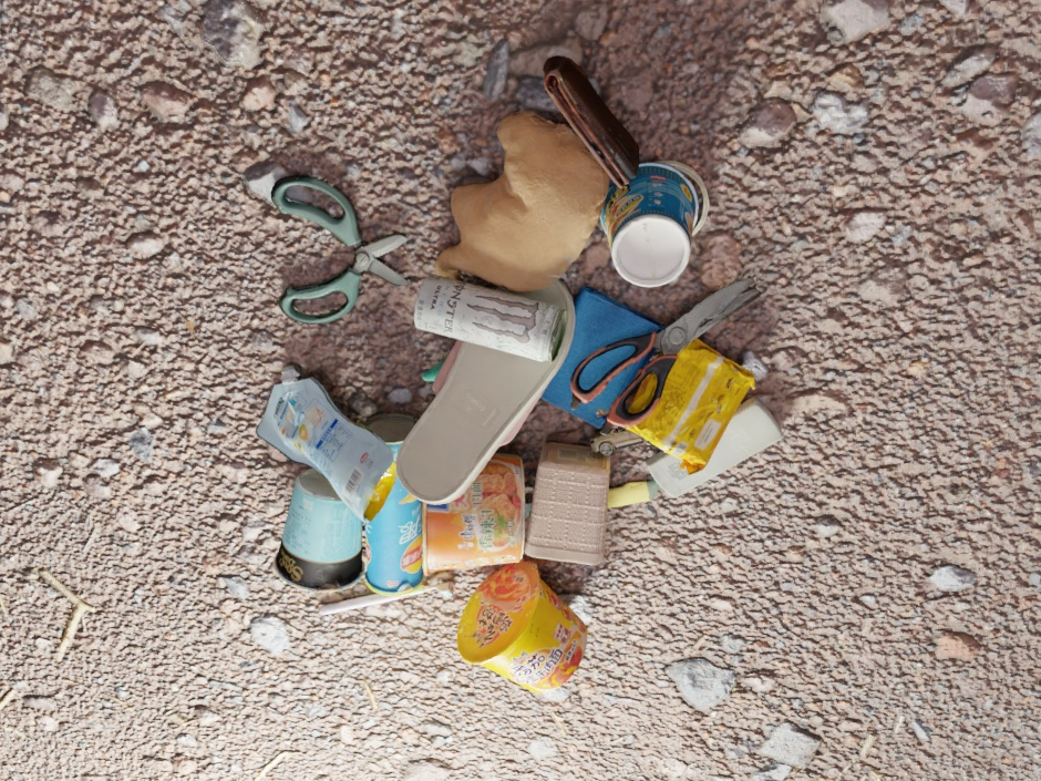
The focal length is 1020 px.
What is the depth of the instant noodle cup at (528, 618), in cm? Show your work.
Edge pixels: (467, 601), (583, 655)
Real size ≈ 15.6 cm
Size in the image = √((583 − 467)² + (655 − 601)²) = 128 px
Distance = focal length × real size / size in the image = 1020 × 15.6 / 128 = 124.3 cm
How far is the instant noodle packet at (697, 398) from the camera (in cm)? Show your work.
Edge pixels: (715, 350), (655, 446)
Real size ≈ 12.0 cm
Size in the image = √((715 − 655)² + (446 − 350)²) = 113 px
Distance = focal length × real size / size in the image = 1020 × 12.0 / 113 = 108.3 cm
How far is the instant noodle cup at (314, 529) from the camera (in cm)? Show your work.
Edge pixels: (315, 469), (315, 589)
Real size ≈ 14.2 cm
Size in the image = 589 − 469 = 120 px
Distance = focal length × real size / size in the image = 1020 × 14.2 / 120 = 120.7 cm
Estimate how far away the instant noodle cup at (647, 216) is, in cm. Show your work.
Edge pixels: (654, 161), (654, 287)
Real size ≈ 11.9 cm
Size in the image = 287 − 161 = 126 px
Distance = focal length × real size / size in the image = 1020 × 11.9 / 126 = 96.3 cm
